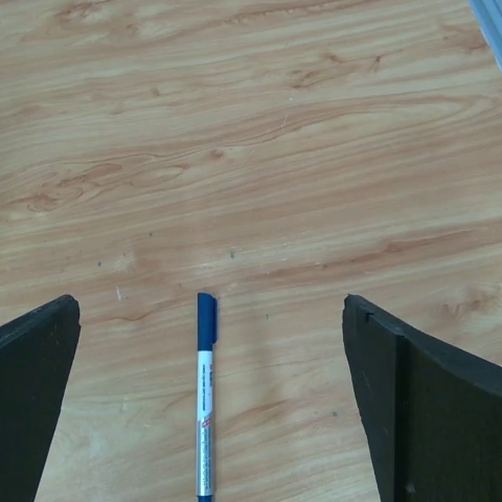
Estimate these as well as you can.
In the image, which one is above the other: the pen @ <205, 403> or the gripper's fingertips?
the gripper's fingertips

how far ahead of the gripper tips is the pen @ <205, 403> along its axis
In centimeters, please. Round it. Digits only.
4

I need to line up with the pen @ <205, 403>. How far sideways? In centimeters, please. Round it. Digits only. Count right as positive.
-1

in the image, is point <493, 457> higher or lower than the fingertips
lower

